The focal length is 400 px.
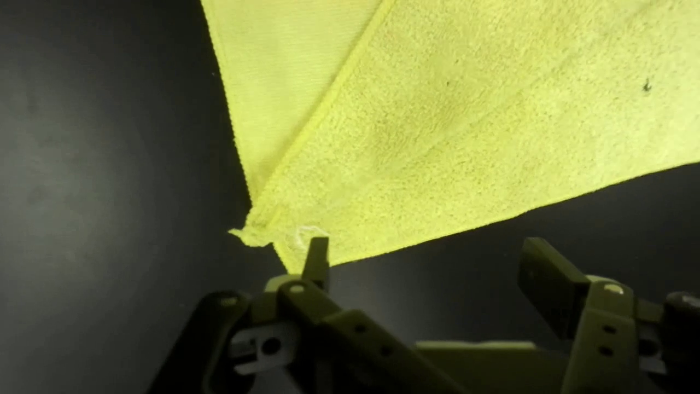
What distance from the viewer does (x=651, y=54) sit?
0.23 meters

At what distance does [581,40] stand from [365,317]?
0.21 meters

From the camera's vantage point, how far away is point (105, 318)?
0.25 m

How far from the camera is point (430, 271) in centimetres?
26.1

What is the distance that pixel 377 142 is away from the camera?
0.22m

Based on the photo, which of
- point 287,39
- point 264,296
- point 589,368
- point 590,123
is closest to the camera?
point 589,368

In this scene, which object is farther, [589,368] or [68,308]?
[68,308]

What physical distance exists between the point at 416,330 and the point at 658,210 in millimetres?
181

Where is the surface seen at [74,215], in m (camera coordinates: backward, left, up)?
(-0.227, 0.157, -0.010)

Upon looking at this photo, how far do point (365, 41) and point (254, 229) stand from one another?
120 millimetres

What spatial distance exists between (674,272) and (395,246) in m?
0.21

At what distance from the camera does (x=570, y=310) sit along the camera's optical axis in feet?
0.42

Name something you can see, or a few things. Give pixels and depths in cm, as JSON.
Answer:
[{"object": "towel", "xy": [438, 136], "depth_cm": 22.6}]

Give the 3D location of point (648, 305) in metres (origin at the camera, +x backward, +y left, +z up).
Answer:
(-0.119, -0.088, -0.032)

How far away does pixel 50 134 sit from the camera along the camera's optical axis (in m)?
0.21

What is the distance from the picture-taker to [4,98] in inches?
8.00

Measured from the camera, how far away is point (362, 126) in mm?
221

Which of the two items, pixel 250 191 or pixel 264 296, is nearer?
pixel 264 296
